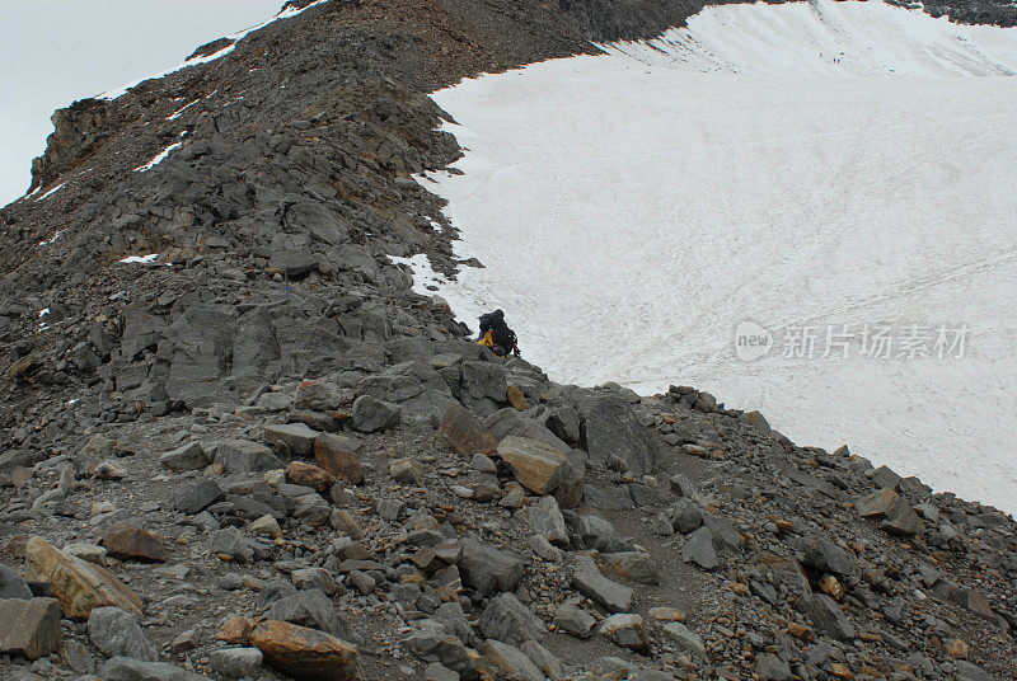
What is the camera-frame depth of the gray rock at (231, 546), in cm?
528.5
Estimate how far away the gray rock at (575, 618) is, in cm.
559.8
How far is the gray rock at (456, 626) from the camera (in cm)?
511.3
